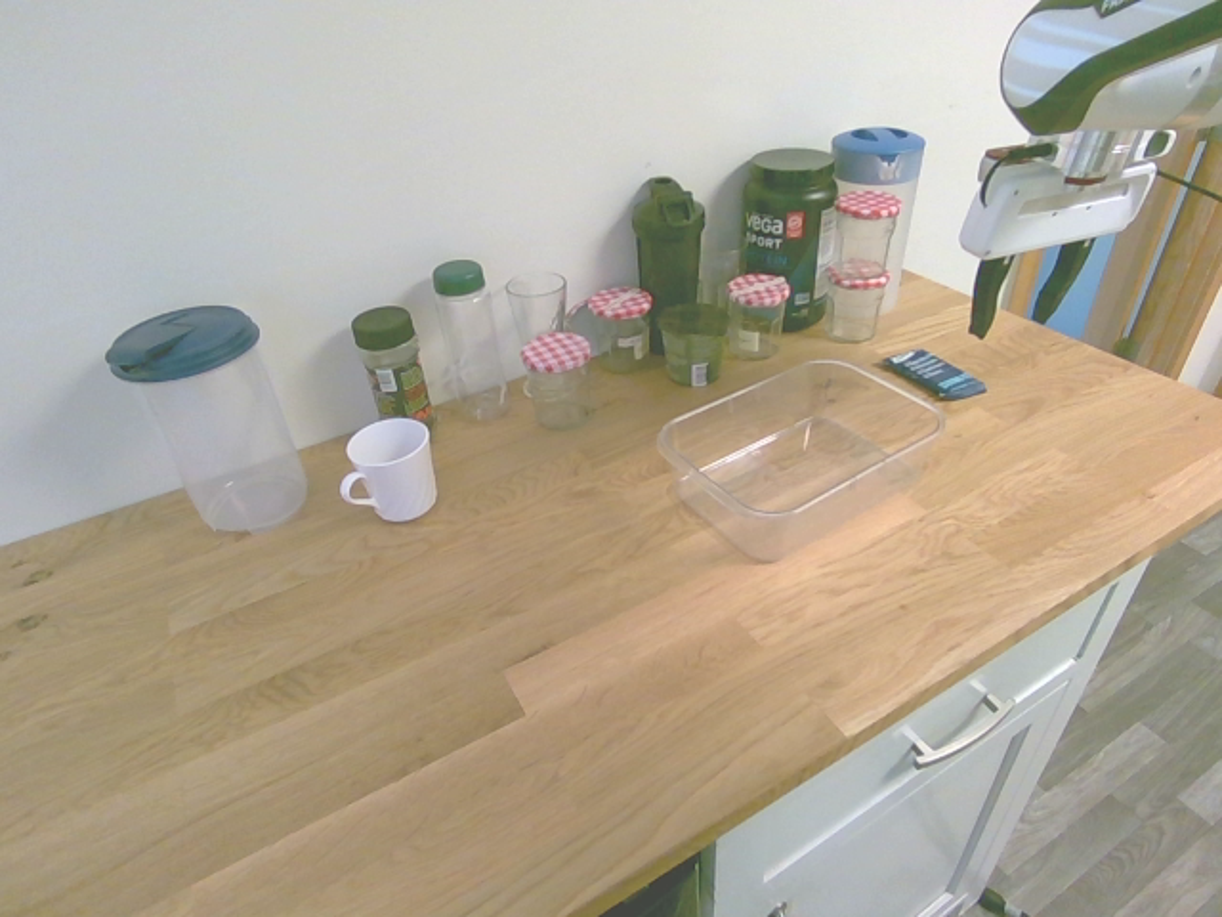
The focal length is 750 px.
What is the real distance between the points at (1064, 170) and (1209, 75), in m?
0.151
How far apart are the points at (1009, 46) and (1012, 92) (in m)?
0.036
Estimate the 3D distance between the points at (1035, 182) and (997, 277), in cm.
9.6
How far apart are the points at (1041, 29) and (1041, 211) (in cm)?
19.4
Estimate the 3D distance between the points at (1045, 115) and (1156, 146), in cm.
21.5
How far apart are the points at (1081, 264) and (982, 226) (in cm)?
16.4
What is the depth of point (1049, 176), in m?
0.672
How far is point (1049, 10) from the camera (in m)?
0.536
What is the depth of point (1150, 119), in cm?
55.8
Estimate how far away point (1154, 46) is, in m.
0.462
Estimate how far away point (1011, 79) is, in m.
0.569
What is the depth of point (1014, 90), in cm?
56.8
